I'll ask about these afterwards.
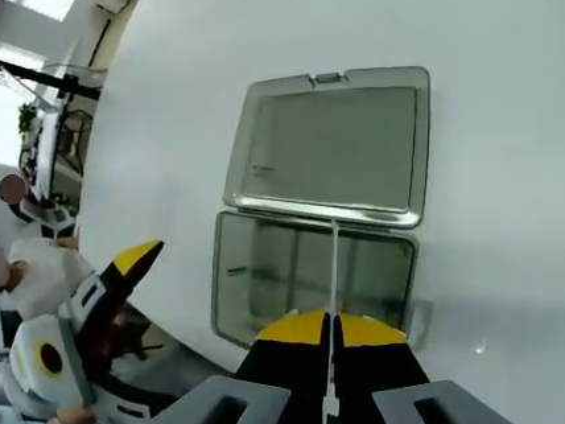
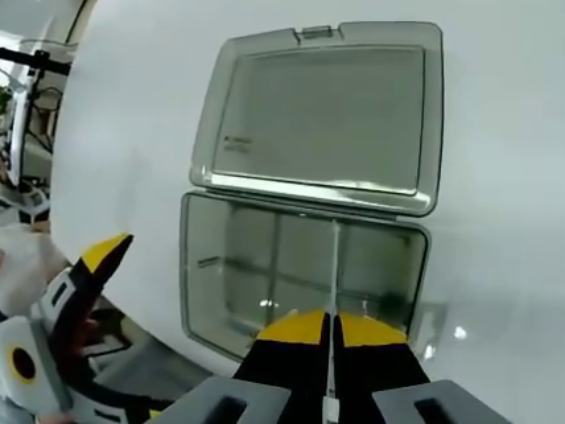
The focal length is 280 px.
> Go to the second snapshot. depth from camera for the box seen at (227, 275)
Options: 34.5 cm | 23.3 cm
23.3 cm
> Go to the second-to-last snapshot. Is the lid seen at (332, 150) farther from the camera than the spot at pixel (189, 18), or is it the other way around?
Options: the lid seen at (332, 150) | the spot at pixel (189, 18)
the spot at pixel (189, 18)
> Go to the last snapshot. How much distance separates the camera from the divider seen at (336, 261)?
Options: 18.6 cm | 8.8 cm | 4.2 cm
18.6 cm
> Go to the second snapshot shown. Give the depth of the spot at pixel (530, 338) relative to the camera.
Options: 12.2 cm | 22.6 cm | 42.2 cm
12.2 cm
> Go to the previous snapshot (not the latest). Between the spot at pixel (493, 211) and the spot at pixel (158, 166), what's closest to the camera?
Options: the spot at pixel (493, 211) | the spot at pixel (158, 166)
the spot at pixel (493, 211)
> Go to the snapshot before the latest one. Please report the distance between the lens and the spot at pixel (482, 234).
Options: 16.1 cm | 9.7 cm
16.1 cm
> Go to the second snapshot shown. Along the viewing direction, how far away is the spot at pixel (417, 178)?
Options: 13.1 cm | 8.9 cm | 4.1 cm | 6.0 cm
13.1 cm
